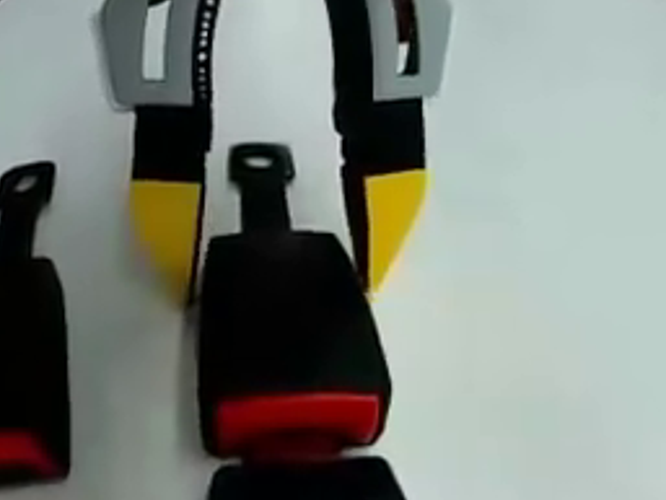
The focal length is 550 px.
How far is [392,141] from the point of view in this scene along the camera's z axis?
0.172m

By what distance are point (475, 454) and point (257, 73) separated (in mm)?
255

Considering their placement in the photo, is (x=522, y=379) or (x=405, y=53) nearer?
(x=405, y=53)

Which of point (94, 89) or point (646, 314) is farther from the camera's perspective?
point (94, 89)

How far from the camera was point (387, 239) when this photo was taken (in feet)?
0.608

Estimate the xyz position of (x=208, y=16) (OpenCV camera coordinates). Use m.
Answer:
(-0.034, -0.069, 0.147)

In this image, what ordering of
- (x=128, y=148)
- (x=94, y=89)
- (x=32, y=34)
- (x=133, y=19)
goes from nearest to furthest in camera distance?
(x=133, y=19) → (x=128, y=148) → (x=94, y=89) → (x=32, y=34)

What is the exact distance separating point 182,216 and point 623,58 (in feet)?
1.664

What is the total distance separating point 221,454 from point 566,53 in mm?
459

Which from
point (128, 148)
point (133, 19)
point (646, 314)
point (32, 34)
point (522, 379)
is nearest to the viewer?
point (133, 19)

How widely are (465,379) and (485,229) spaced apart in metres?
0.084

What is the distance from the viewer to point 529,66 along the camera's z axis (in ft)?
1.327

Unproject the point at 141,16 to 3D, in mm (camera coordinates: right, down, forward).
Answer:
(-51, -67, 137)

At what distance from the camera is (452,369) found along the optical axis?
0.186 meters

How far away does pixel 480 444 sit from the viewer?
16.6 cm

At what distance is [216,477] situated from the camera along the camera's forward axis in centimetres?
12.6

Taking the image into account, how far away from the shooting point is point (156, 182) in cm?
16.0

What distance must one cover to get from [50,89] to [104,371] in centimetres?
21.9

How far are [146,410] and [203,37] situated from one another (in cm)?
11.4

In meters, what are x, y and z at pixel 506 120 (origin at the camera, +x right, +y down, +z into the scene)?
(0.107, -0.082, 0.324)

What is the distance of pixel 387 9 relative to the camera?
0.503 ft

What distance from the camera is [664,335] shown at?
21.4 centimetres

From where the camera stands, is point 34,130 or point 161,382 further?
point 34,130
